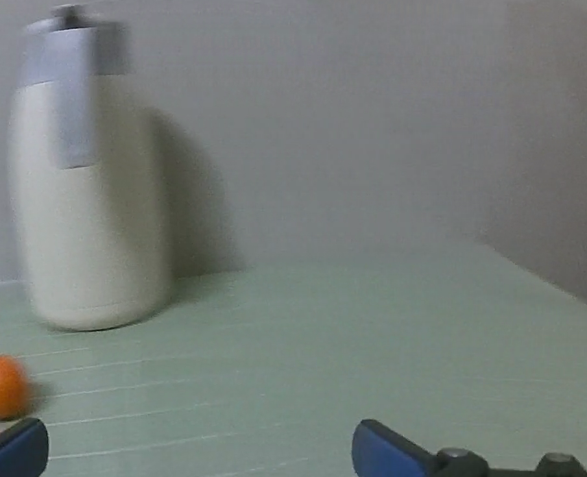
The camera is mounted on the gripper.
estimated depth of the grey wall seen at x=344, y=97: 54.3 cm
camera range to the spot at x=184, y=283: 48.5 cm
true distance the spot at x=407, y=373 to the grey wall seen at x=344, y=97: 34.3 cm
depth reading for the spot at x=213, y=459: 22.2 cm
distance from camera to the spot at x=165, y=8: 46.1 cm
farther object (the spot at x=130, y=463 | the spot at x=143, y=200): the spot at x=143, y=200
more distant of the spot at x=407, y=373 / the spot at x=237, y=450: the spot at x=407, y=373
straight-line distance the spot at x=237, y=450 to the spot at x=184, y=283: 27.6 cm
